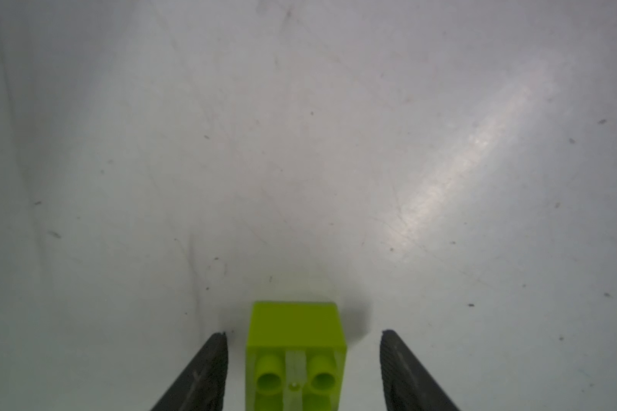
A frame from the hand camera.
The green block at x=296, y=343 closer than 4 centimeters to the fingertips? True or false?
true
